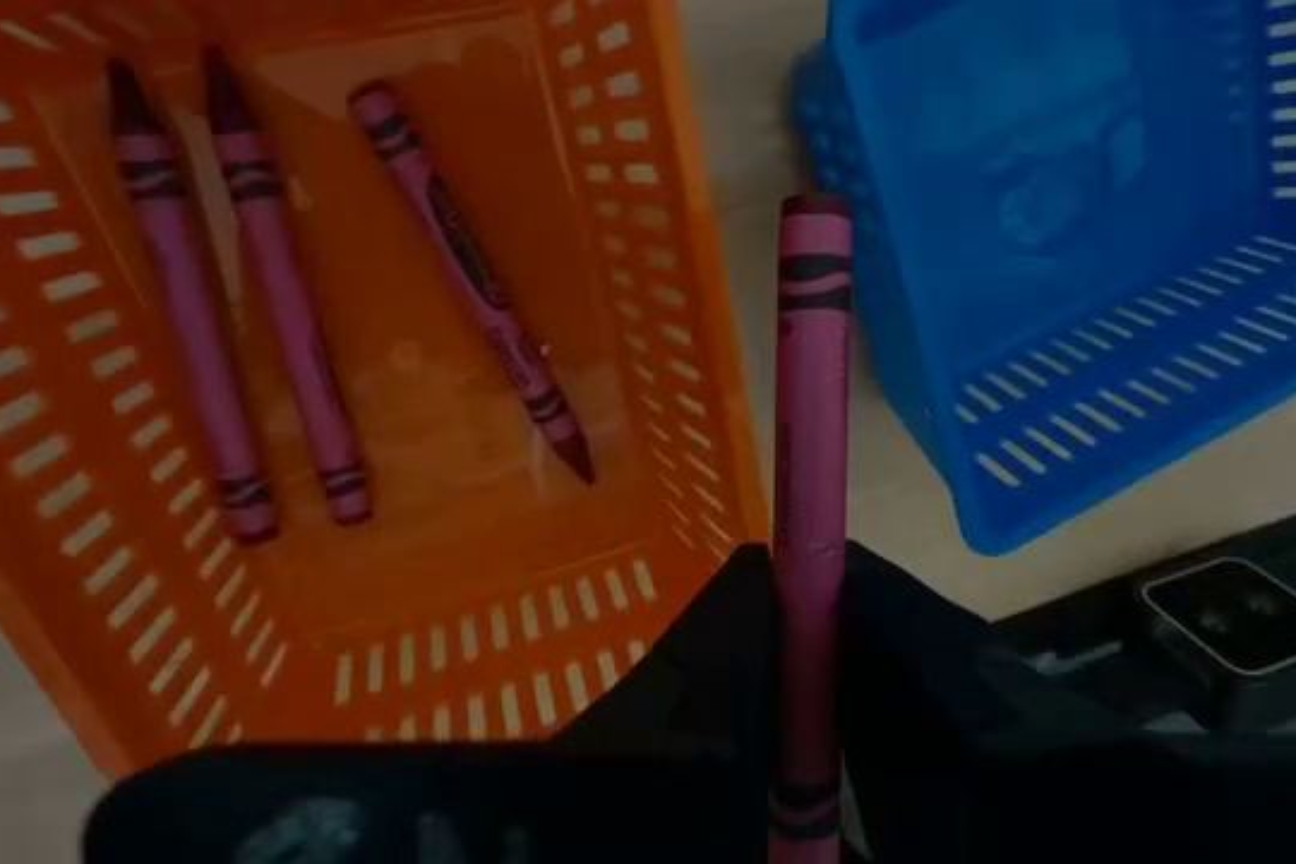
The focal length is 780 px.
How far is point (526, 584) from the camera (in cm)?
19.4
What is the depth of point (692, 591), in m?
0.18
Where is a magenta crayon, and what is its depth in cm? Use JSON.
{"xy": [375, 104], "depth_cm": 14.3}
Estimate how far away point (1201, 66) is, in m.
0.20
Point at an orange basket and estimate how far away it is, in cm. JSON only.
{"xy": [433, 625], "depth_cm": 19.0}
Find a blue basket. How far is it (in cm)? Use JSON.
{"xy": [1170, 183], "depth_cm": 21.3}
